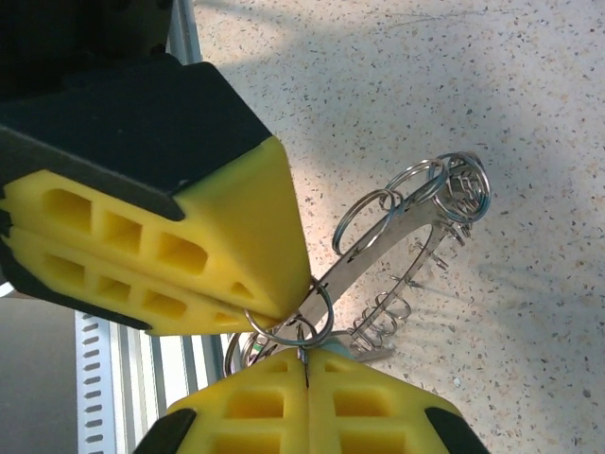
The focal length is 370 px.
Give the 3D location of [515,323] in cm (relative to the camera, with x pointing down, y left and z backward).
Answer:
(5.2, -12.0, -20.9)

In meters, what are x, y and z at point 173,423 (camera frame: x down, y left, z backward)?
(0.031, 0.021, -0.059)

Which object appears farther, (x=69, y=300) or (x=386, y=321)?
(x=386, y=321)

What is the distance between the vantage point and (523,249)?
0.709 feet

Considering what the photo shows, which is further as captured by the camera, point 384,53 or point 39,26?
point 384,53

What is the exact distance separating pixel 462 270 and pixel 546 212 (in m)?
0.059

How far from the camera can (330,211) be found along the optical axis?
10.44 inches

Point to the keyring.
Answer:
(380, 235)

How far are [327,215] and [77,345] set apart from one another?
0.247 metres

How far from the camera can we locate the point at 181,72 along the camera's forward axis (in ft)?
0.305

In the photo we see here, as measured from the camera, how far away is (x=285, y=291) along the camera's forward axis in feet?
0.273

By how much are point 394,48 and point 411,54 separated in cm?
1.5

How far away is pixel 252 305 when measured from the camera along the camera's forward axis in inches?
3.23

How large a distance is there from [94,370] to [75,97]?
12.04 inches

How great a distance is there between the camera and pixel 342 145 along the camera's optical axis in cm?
27.5

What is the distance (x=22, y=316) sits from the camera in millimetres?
355

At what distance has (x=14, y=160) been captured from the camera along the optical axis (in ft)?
0.208

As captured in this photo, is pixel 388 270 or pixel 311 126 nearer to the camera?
pixel 388 270
